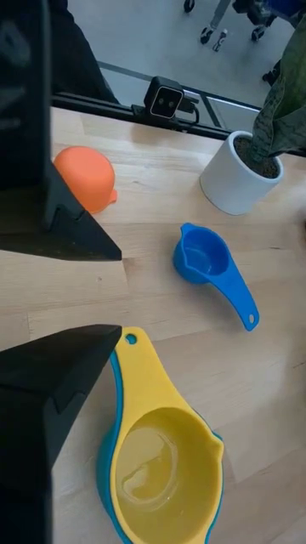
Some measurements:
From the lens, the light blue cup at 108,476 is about 16.7 centimeters away.
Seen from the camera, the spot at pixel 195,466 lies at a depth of 20.2 centimeters.
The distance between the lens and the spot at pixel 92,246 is 7.7 centimeters.
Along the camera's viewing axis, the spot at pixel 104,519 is 19.6 centimeters out.
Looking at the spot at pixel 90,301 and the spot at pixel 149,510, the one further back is the spot at pixel 90,301.
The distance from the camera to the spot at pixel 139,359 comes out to 20.6 centimeters.
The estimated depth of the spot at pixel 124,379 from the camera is 19.5 centimeters.
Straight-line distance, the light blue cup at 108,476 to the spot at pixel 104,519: 6.1 centimeters.
